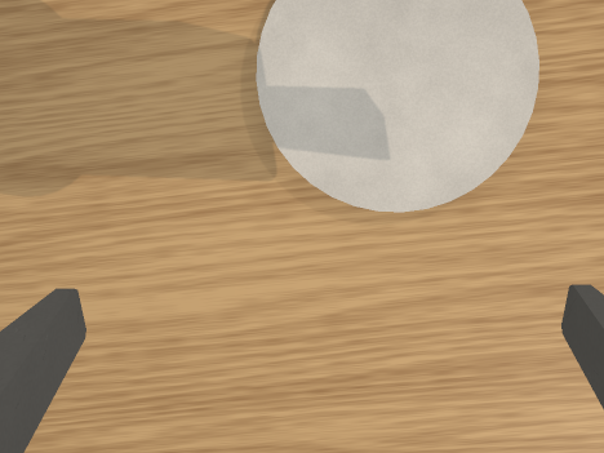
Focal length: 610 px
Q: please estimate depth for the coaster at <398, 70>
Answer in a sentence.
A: Its depth is about 21.2 centimetres.
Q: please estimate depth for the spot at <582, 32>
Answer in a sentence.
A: Its depth is about 20.8 centimetres.
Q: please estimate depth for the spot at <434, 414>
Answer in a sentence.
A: Its depth is about 22.3 centimetres.
